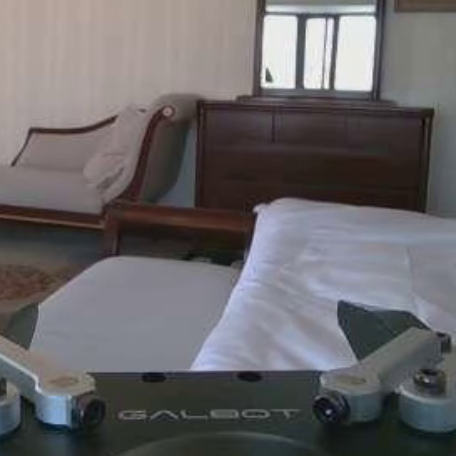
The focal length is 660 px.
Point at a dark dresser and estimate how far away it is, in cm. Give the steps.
Position in the image: (313, 152)
Opposite edges: (196, 154), (428, 154)
Size in pixels = 428 - 196 = 232 px
Real size ≈ 113.8 cm
Depth = focal length · real size / size in pixels = 660 · 113.8 / 232 = 323.7 cm
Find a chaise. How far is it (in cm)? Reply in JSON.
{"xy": [17, 181], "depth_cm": 368.1}
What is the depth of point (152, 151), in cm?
332.7
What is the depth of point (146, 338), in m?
1.340
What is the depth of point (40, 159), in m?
4.115
